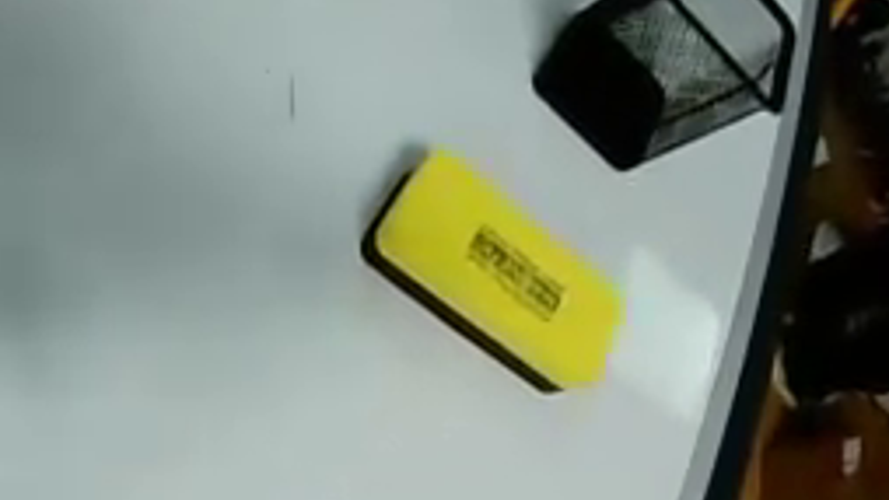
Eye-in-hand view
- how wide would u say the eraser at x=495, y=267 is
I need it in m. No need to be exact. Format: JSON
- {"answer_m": 0.06}
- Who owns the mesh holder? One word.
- Unknown
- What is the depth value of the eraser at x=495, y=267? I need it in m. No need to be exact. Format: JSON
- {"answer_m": 0.29}
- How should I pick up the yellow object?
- Grip it across its narrower width, near the middle, and lift it straight off the surface.
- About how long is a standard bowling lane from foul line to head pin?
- It is about 18 metres, or 60 feet, long.
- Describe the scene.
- A yellow block with a dark base and black printing lies on a smooth, pale surface. A black mesh holder is near the top right. Past the surface's edge on the right is a dark, blurry area with some brown.
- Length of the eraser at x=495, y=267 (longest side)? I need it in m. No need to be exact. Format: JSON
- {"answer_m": 0.11}
